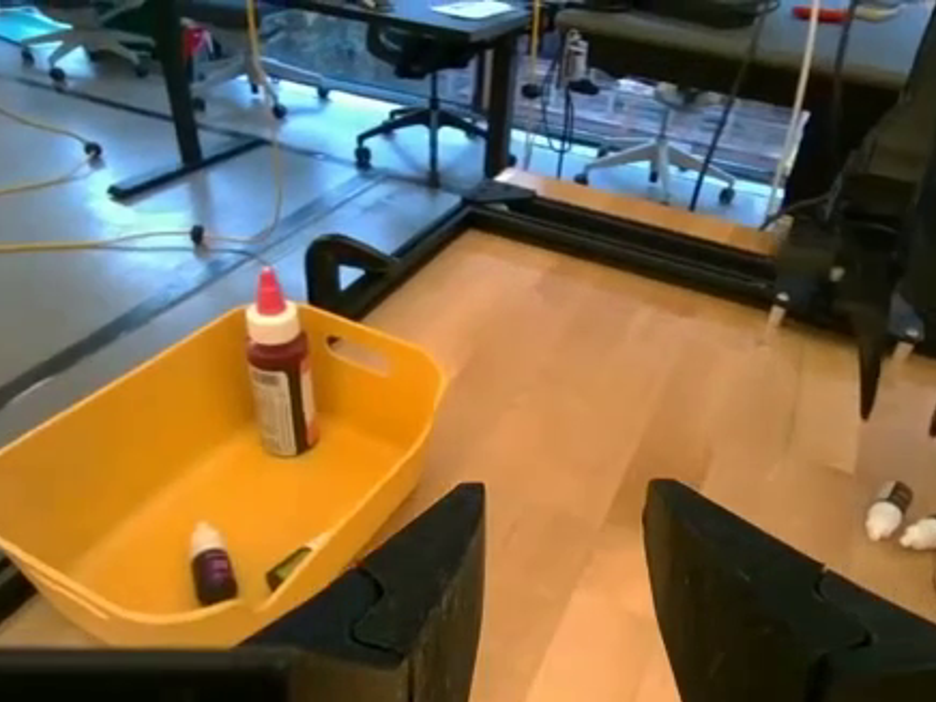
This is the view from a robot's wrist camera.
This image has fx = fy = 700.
How far is the small vial located at 891,505 from the end of the gripper fingers?
(1) 20.8 cm
(2) 11.1 cm
(3) 39.1 cm
Answer: (3)
Q: lateral offset of the yellow bin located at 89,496 from the end effector's fingertips.
(1) 22.4 cm to the right
(2) 22.4 cm to the left
Answer: (2)
Advance the TCP 30 cm along its approach direction: would it remain short of the yellow bin?
(1) No
(2) Yes
Answer: (1)
Robot self-check: advance 40 cm in gripper direction; still short of the red bottle located at 275,353?
(1) No
(2) Yes
Answer: (1)
quick check: the red bottle located at 275,353 left or right of the tool tip
(1) left
(2) right
Answer: (1)
